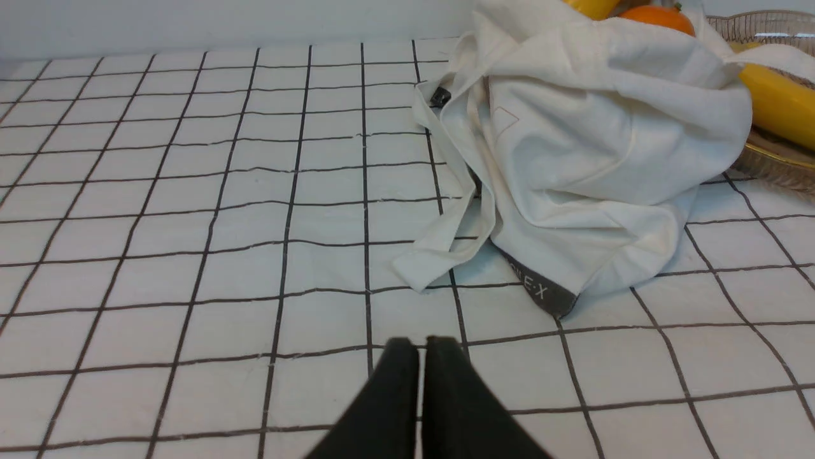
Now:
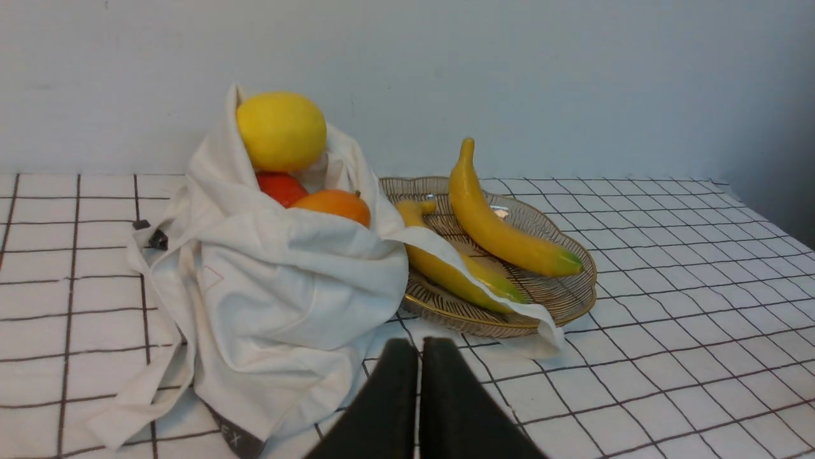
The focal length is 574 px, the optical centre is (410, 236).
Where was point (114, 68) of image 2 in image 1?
out of view
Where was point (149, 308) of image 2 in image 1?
[437, 163]
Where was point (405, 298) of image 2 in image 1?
[746, 147]
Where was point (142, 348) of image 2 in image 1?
[434, 199]
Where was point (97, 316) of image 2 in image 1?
[390, 169]
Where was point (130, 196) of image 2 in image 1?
[409, 61]
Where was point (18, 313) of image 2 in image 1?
[321, 165]
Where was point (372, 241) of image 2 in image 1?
[711, 64]
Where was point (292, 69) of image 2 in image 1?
out of view
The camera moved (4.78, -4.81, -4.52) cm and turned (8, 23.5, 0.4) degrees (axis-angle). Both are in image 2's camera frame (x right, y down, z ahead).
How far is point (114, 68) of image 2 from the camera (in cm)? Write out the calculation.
Same point in image 1: out of view, so can't triangulate
Depth by eye ≈ 51.4 cm
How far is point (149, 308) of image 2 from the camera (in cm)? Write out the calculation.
Same point in image 1: (437, 163)
Lens distortion: small
Without the rotation = (437, 163) rotated by (-8, -23.5, -0.4) degrees = (192, 243)
Shift in y = 243 − 308 = -65 px
Pixels from centre = 243 − 236 = 7 px
Depth = (focal length × move down − pixels from centre × move ahead) ÷ shift = (574 × (-4.81) − 7 × (-4.52)) ÷ (-65) = (-2760.94 − (-31.64)) ÷ (-65) = -2729.3 ÷ (-65) = 42.0 cm
